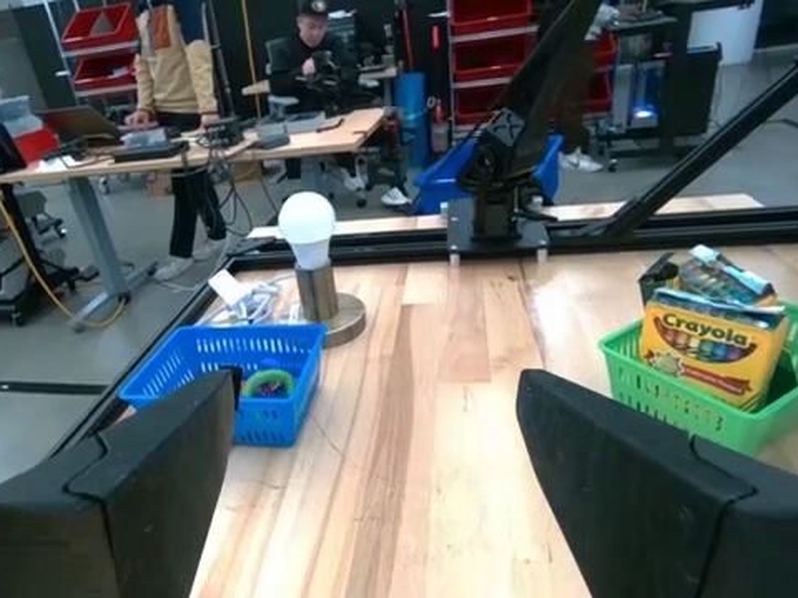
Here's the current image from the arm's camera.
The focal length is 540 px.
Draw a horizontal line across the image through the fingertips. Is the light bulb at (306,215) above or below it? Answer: above
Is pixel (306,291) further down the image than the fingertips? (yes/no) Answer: no
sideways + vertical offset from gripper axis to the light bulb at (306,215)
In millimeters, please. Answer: 37 millimeters left and 44 millimeters down
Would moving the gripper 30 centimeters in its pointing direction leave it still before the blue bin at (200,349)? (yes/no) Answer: yes
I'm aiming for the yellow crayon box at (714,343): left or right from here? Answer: right
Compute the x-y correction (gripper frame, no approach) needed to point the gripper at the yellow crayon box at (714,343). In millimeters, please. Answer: 233 millimeters right and 84 millimeters down
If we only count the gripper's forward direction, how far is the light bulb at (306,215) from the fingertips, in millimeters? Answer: 435 millimeters
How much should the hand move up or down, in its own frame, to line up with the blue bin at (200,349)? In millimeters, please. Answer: 166 millimeters down
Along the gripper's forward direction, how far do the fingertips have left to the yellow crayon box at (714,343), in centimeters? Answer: 21.6 centimeters
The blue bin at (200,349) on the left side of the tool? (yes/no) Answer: yes
